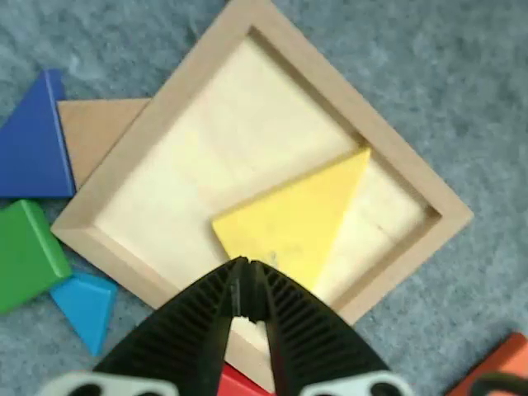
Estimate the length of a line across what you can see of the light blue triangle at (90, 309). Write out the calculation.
Real size ~ 2.4 cm
Edges: (71, 324), (116, 292)
Size in pixels = sqrt((116 - 71)**2 + (324 - 292)**2) = 55 px
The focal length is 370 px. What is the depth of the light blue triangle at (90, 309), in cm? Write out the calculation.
Distance from the camera = focal length * real size / size in pixels = 370 * 2.4 / 55 = 16.1 cm
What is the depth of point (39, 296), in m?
0.169
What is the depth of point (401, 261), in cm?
15.5
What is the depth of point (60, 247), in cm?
16.0
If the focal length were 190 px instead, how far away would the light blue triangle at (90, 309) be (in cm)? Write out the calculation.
Distance from the camera = focal length * real size / size in pixels = 190 * 2.4 / 55 = 8.3 cm
